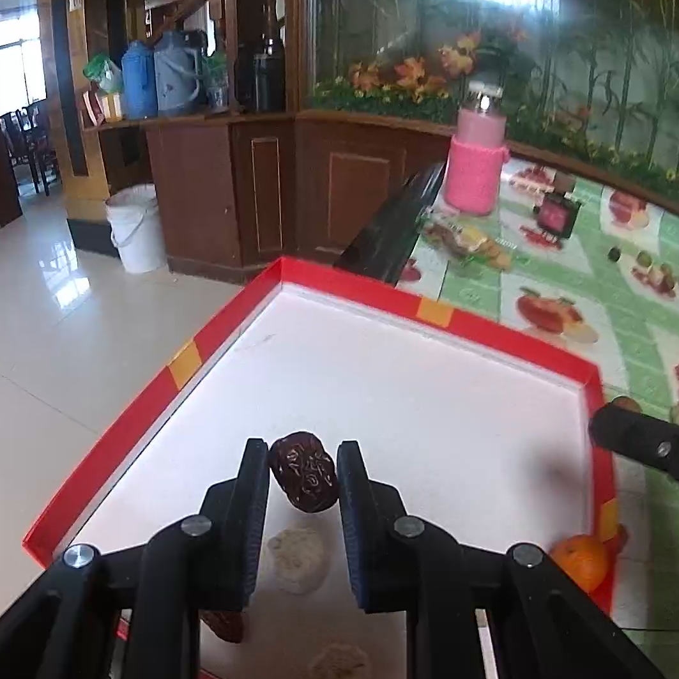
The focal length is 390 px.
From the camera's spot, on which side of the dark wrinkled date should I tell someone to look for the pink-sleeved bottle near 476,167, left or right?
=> Right.
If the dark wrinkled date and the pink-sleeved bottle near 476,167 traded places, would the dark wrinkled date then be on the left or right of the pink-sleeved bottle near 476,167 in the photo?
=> Right.
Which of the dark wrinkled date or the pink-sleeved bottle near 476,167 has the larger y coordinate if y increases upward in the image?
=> The pink-sleeved bottle.
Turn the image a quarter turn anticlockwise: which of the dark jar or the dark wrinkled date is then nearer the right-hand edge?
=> The dark wrinkled date.
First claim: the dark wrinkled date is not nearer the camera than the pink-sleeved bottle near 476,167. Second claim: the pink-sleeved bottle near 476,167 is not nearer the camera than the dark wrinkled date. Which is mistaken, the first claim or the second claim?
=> The first claim.
